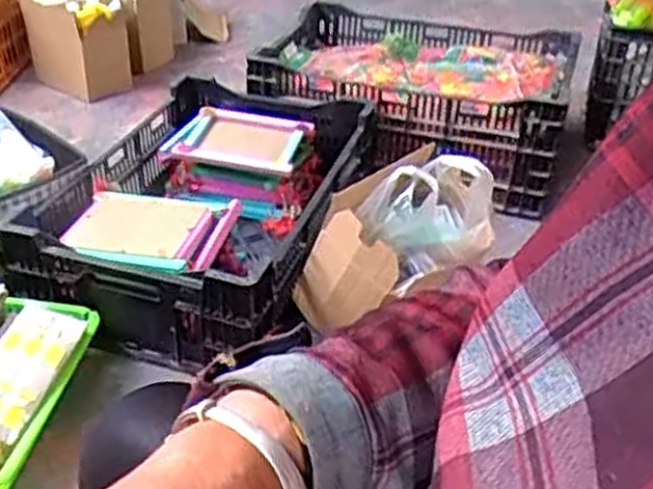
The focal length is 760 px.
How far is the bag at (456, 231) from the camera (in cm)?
104.2
